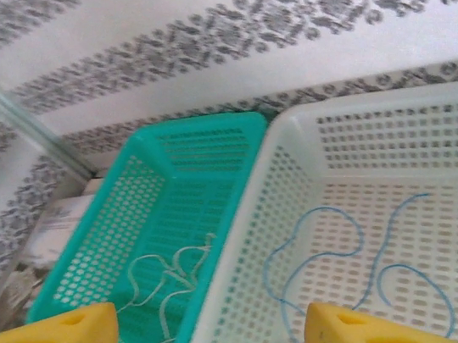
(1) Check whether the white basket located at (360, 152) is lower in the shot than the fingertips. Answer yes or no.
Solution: No.
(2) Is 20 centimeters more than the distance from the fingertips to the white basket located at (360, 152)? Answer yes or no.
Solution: No.
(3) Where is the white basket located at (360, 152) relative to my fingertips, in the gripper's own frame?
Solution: Right 18.2 centimeters, down 5.6 centimeters, forward 31.1 centimeters.
